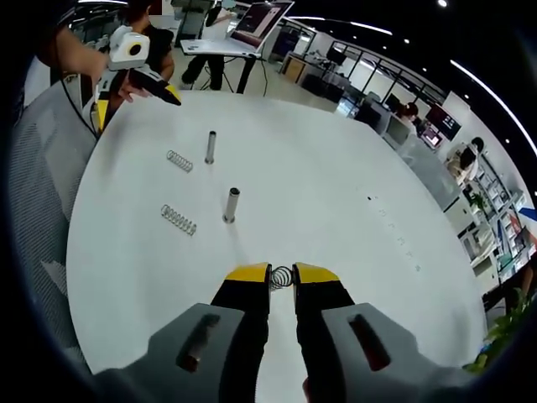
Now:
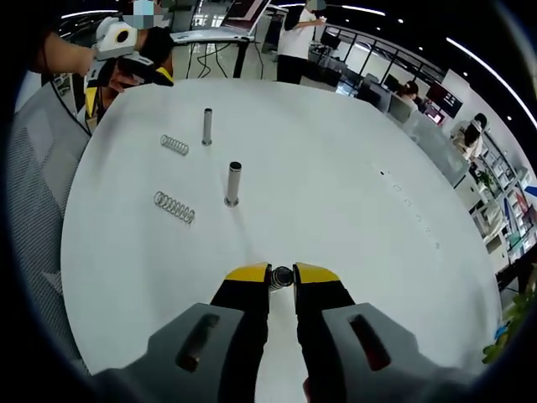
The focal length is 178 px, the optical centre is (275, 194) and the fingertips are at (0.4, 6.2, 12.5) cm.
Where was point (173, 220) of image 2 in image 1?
[177, 232]
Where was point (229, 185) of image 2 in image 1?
[228, 204]
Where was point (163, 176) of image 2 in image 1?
[167, 190]
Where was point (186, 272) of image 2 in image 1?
[186, 278]
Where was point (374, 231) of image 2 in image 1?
[355, 253]
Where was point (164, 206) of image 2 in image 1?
[169, 218]
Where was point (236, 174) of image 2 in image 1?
[234, 198]
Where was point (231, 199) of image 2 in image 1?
[228, 216]
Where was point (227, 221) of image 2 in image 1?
[224, 236]
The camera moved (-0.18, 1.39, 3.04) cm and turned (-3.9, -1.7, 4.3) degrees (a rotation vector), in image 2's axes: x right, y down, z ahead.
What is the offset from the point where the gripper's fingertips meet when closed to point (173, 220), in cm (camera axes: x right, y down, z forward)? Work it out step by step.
In image 1: (177, 232)
Lens distortion: too large to triangulate
Depth ≈ 16.9 cm
Right of the camera ≈ -11.0 cm
Down from the camera ≈ 2.9 cm
Offset = (right, down, depth) - fingertips = (-11.0, 2.9, 16.9) - (0.4, 6.2, 12.5) = (-11.4, -3.3, 4.4) cm
Is that point where the fingertips would close? no
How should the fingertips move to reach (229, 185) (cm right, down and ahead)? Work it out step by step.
In image 1: (228, 204)
Lens distortion: too large to triangulate
Depth ≈ 18.3 cm
Right of the camera ≈ -4.9 cm
Down from the camera ≈ -0.9 cm
Offset = (right, down, depth) - fingertips = (-4.9, -0.9, 18.3) - (0.4, 6.2, 12.5) = (-5.3, -7.1, 5.8) cm
Is that point where the fingertips would close? no
